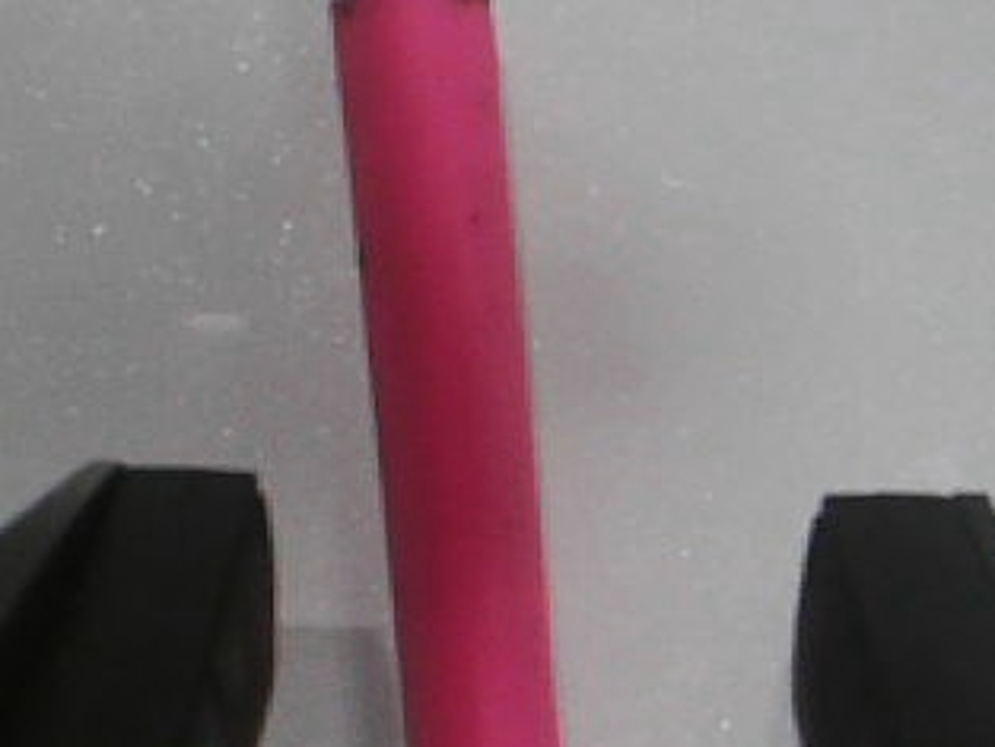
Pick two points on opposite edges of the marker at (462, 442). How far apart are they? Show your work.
Physical span: about 1.5 cm
Opposite edges: (379, 451), (531, 435)
Span in pixels = sqrt((531 - 379)^2 + (451 - 435)^2) = 153 px
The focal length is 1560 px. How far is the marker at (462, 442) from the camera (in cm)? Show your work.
Distance = focal length * physical span / span in pixels = 1560 * 1.5 / 153 = 15.3 cm
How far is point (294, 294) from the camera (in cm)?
16.4
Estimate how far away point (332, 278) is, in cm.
16.4
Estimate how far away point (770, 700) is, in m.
0.168
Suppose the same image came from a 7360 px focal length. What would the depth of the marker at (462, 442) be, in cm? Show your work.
Distance = focal length * physical span / span in pixels = 7360 * 1.5 / 153 = 72.2 cm
